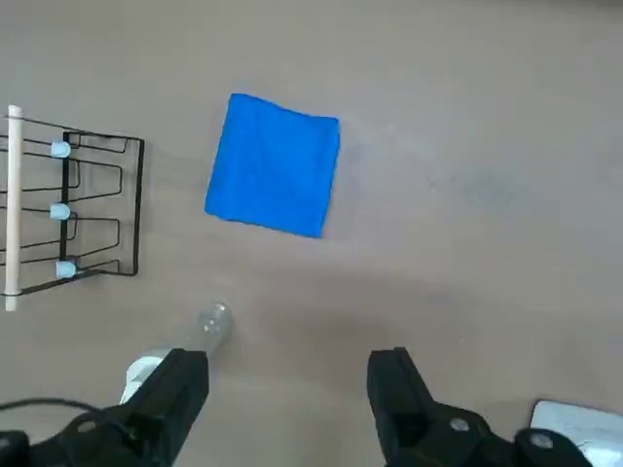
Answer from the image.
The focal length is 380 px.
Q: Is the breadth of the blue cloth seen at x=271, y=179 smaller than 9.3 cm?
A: no
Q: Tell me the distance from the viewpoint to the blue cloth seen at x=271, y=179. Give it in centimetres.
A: Depth: 58.0 cm.
